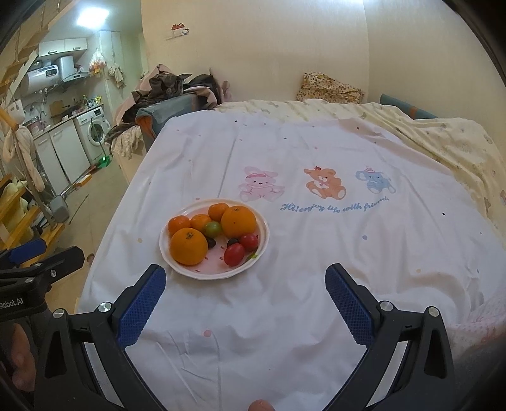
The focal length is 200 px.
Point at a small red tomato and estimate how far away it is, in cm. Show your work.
Pixel: (234, 254)
Endpoints: (227, 264), (241, 245)
Apparent size = sqrt((241 - 227)^2 + (264 - 245)^2) = 24 px
Actual size: about 3.9 cm
Distance = focal length * actual size / apparent size = 200 * 3.9 / 24 = 32.5 cm
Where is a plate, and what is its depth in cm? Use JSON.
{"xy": [213, 267], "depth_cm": 31.2}
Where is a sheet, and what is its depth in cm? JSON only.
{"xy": [366, 203], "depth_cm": 39.0}
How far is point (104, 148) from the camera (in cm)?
216.6
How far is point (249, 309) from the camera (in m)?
0.248
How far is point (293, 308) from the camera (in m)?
0.238
